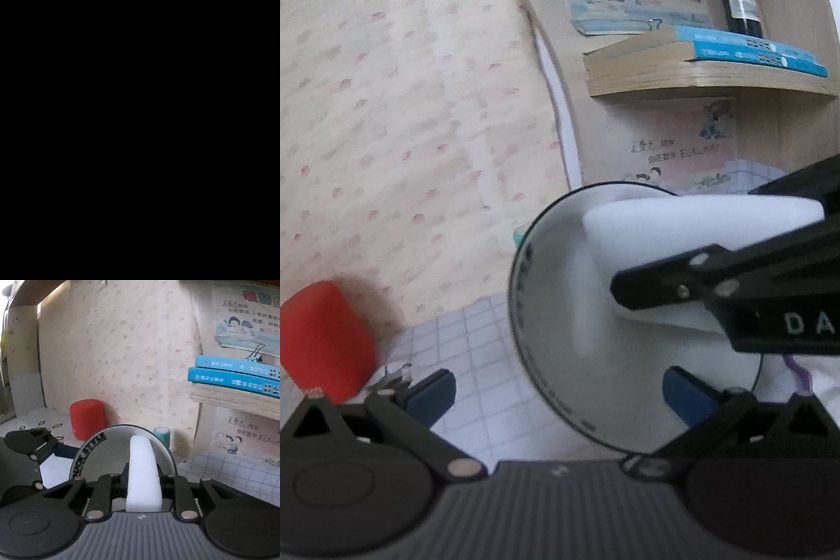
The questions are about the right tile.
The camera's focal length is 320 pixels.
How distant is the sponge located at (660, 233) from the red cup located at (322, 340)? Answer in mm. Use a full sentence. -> In the real scene, the red cup located at (322, 340) and the sponge located at (660, 233) are separated by 215 millimeters, point to point.
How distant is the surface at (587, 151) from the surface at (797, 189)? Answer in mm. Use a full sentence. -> In the real scene, the surface at (797, 189) and the surface at (587, 151) are separated by 151 millimeters, point to point.
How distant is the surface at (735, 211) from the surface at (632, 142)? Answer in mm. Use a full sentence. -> In the real scene, the surface at (632, 142) and the surface at (735, 211) are separated by 152 millimeters, point to point.
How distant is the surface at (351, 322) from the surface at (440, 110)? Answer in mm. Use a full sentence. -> In the real scene, the surface at (440, 110) and the surface at (351, 322) are separated by 166 millimeters, point to point.
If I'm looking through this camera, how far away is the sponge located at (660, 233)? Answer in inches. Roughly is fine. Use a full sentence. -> The camera sees the sponge located at (660, 233) at a depth of 5 inches.
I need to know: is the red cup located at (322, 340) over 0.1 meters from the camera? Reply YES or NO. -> YES.
